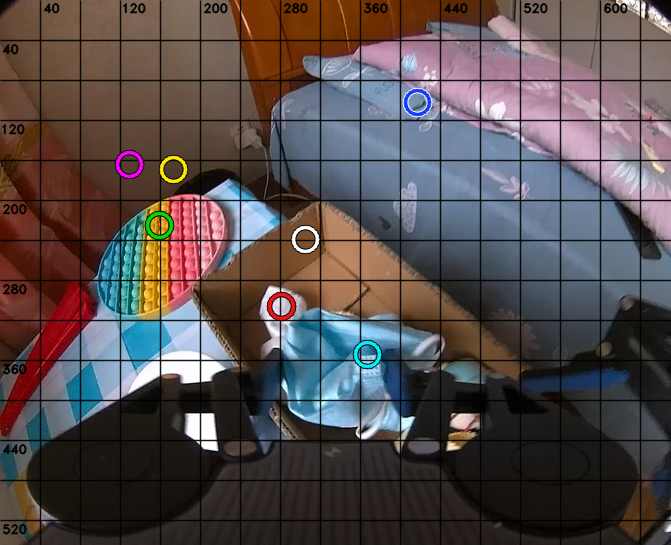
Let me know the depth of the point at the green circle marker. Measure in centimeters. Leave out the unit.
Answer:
37.5
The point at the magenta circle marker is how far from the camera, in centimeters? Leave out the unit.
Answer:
83.2
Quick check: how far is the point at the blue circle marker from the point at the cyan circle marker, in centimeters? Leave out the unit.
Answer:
79.4
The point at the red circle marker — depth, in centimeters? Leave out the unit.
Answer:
24.6
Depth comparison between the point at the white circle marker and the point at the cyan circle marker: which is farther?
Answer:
point at the white circle marker
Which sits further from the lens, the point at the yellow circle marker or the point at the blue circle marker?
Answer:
point at the yellow circle marker
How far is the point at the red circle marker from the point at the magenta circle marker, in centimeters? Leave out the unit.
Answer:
95.9
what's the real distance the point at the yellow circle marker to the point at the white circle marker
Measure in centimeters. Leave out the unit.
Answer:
94.5
